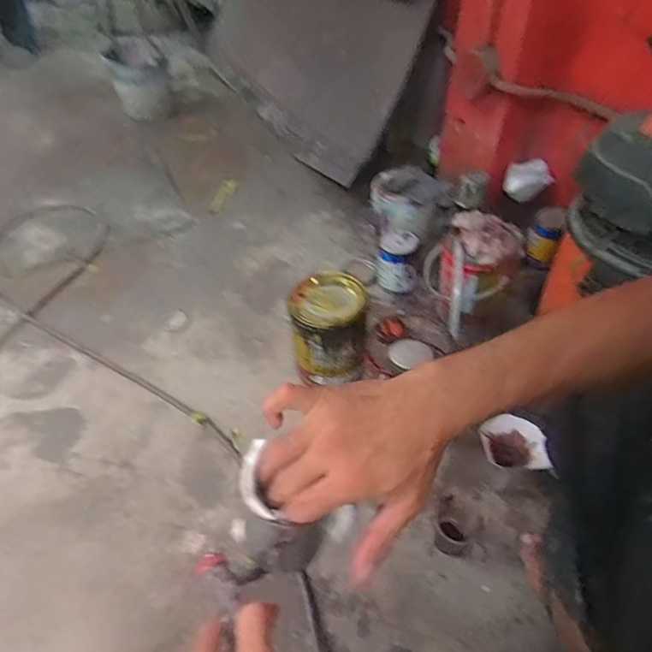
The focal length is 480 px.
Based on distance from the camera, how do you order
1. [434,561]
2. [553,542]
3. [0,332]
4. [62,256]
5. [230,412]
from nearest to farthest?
[553,542], [434,561], [230,412], [0,332], [62,256]

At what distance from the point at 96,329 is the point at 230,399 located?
43.2cm

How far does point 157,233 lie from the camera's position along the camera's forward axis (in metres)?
1.464

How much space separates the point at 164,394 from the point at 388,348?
514 mm

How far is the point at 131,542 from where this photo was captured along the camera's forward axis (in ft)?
2.798

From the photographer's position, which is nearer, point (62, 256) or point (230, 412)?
point (230, 412)

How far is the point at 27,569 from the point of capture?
2.697 ft

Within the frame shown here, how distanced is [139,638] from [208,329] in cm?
64.6

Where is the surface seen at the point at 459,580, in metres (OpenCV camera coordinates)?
(0.223, 0.427, 0.808)

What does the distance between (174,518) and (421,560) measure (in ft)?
1.462

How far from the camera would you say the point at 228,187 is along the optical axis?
1.623 metres

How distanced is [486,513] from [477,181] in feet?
2.819

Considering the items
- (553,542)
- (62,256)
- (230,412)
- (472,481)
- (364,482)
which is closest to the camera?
(364,482)

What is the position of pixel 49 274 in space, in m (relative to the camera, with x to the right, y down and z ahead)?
(-0.785, -0.147, 1.366)

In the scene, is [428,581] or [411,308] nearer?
[428,581]

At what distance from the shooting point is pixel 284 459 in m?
0.369

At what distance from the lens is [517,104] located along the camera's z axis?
1.201 meters

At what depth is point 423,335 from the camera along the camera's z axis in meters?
0.903

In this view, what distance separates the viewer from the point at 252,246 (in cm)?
138.6

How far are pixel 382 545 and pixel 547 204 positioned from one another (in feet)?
4.002

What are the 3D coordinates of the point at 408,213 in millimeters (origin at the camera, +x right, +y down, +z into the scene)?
(209, -285, 1221)

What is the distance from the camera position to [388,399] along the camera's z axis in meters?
0.372
